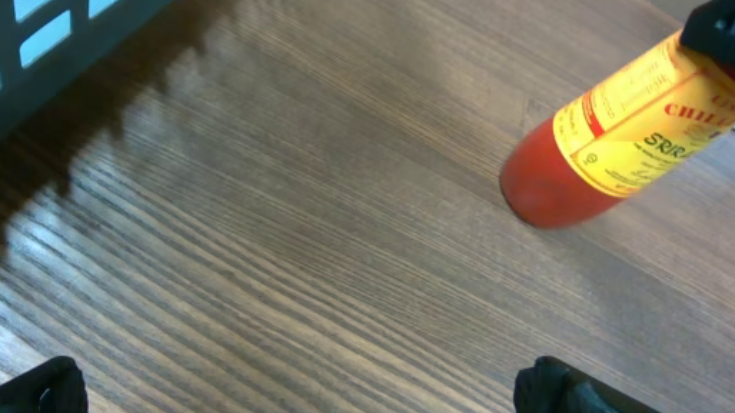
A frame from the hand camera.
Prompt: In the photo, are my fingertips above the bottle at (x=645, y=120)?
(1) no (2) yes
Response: 1

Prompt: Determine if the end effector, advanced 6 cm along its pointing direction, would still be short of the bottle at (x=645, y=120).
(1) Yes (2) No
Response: 1

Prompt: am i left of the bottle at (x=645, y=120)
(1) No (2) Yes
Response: 2

